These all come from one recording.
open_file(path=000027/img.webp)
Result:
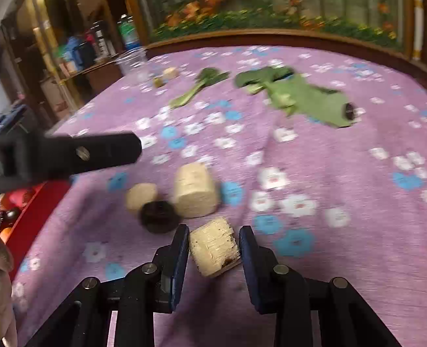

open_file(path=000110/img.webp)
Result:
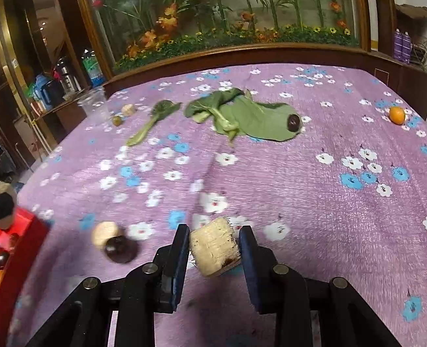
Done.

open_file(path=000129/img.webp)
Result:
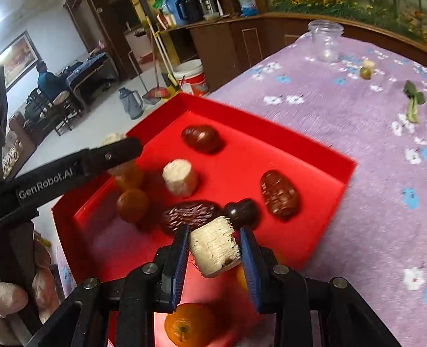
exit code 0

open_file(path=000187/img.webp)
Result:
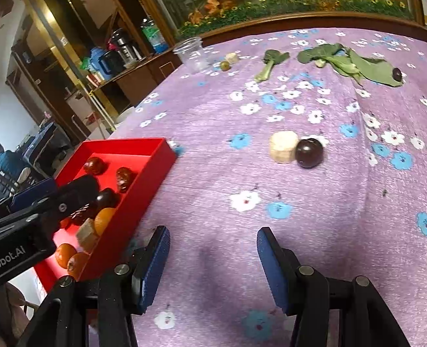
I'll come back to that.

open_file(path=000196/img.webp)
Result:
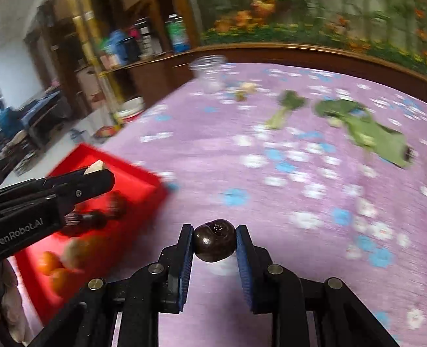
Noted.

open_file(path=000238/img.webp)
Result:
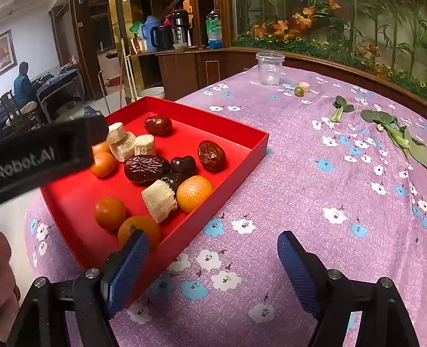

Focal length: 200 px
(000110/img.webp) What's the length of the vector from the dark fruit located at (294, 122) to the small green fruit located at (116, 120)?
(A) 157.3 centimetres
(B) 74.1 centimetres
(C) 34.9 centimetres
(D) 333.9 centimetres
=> C
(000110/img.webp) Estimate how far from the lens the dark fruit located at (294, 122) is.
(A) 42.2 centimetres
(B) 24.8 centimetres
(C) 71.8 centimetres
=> B
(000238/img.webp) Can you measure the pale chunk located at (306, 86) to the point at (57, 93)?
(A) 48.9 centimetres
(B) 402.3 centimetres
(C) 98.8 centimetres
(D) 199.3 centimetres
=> B
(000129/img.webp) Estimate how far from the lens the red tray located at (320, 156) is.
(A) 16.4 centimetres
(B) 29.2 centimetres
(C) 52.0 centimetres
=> A
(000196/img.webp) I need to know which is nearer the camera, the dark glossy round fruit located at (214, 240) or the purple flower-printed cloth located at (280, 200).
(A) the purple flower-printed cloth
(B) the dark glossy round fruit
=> B
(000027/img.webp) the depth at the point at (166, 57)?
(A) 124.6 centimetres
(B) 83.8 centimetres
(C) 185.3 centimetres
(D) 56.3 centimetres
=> D
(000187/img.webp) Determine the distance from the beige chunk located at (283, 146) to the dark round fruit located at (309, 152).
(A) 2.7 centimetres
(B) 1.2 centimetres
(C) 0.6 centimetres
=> A
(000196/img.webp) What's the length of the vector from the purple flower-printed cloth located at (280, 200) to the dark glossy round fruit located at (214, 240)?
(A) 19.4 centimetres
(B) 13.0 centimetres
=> B
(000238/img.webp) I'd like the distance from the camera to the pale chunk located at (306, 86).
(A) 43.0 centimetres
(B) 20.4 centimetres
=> A
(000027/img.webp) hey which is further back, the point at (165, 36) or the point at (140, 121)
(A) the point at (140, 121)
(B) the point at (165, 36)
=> B
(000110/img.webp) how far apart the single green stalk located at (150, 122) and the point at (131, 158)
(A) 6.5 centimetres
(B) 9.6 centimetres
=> B
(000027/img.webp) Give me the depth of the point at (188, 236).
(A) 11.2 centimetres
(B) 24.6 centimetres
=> A
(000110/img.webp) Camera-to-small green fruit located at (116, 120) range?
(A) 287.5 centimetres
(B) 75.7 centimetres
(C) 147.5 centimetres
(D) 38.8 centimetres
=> D
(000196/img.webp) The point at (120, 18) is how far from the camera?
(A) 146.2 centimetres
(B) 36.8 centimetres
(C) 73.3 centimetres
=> A
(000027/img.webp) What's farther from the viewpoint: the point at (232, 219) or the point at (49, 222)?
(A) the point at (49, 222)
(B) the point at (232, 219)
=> A
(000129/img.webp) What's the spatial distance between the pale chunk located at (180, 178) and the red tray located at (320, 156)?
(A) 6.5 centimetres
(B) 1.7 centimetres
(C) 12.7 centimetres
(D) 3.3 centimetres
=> C
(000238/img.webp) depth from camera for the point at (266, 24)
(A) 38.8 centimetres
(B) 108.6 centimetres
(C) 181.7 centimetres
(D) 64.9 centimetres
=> B
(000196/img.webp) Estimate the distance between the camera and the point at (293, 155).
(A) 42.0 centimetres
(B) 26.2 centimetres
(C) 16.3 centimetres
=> B
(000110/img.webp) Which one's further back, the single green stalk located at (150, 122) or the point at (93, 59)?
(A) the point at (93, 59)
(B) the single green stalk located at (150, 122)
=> A
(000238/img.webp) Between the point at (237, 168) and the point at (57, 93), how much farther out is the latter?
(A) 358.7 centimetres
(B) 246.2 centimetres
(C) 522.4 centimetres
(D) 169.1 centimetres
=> B
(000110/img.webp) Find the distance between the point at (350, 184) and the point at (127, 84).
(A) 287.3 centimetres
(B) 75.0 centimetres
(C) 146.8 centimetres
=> C
